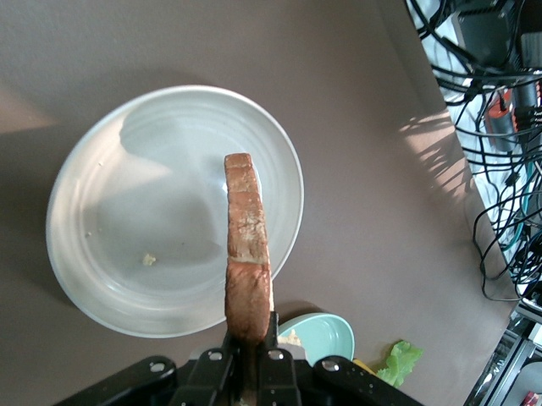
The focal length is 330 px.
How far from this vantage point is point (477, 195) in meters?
0.61

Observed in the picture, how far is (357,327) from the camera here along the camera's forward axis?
0.50 m

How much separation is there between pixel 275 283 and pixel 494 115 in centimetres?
46.2

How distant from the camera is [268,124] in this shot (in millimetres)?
263

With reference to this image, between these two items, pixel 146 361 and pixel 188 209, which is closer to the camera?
pixel 146 361

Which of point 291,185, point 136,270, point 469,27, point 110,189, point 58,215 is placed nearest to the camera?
point 58,215

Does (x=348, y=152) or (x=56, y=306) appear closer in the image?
(x=56, y=306)

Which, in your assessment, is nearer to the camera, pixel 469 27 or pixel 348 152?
pixel 348 152

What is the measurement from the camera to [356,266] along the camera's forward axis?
446mm

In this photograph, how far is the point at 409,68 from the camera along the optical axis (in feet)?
1.25

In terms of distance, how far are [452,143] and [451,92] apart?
8.4 cm

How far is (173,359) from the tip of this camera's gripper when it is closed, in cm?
19.1

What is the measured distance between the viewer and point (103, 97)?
213 mm

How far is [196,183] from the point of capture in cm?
26.5

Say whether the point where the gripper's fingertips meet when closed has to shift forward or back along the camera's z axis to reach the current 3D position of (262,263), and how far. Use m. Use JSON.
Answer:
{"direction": "back", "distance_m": 0.025}

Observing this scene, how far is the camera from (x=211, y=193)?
0.903 ft

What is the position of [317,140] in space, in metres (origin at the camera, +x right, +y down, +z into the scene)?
(0.044, -0.067, 0.334)

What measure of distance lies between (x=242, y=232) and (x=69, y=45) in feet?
0.53

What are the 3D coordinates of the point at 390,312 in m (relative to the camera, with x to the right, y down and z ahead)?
(0.196, 0.178, 0.549)

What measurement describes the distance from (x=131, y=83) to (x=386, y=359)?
1.980 ft

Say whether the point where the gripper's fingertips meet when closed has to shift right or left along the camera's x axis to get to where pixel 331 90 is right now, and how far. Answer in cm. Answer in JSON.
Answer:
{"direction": "right", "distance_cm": 6.7}

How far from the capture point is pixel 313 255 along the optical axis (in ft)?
1.27

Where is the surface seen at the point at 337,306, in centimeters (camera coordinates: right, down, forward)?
(8.7, 13.7, 44.9)

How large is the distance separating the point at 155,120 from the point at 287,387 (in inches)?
7.61

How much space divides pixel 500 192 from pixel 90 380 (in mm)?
744

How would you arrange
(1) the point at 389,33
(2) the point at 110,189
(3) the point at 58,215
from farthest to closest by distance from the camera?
(1) the point at 389,33, (2) the point at 110,189, (3) the point at 58,215

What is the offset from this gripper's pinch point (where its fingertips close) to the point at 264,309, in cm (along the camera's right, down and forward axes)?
(0.7, -2.1, -3.4)
